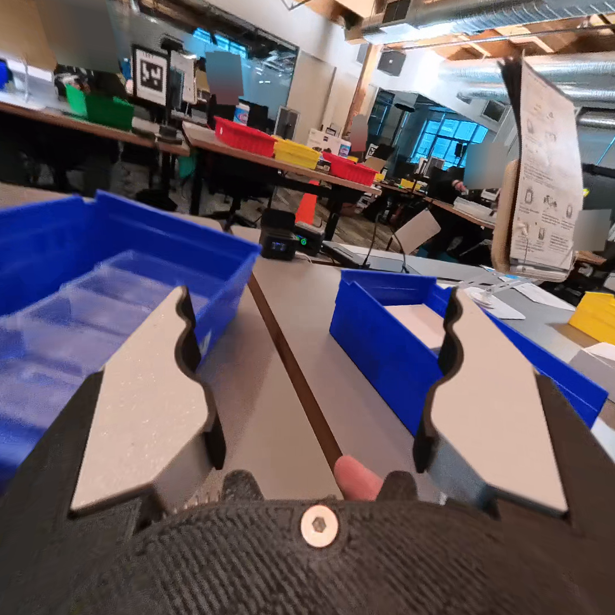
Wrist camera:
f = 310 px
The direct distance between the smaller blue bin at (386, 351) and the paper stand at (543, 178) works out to 617 millimetres.
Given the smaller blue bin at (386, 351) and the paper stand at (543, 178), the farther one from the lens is the paper stand.
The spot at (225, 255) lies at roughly 408 millimetres from the camera.
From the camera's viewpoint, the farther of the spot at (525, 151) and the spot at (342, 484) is the spot at (525, 151).
